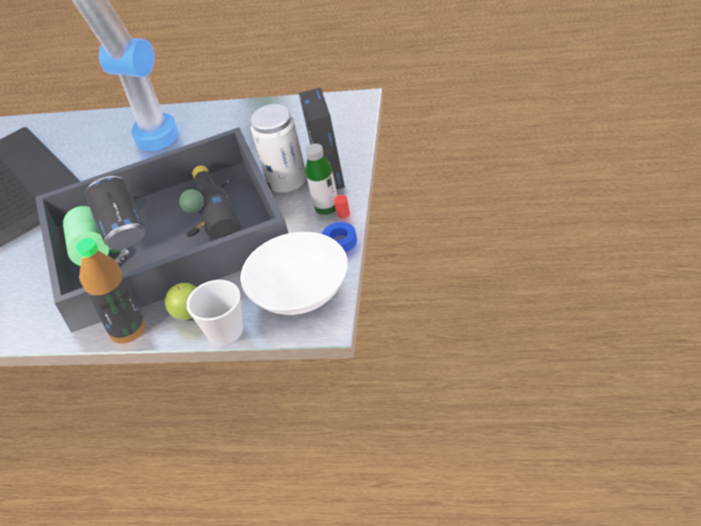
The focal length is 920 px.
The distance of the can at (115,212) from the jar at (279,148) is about 1.0 ft.
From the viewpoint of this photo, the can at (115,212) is 5.1 ft away.
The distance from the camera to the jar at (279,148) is 5.4 ft.
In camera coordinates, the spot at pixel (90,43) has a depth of 11.5 ft.
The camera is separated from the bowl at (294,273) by 5.1 ft.
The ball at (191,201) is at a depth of 5.3 ft.
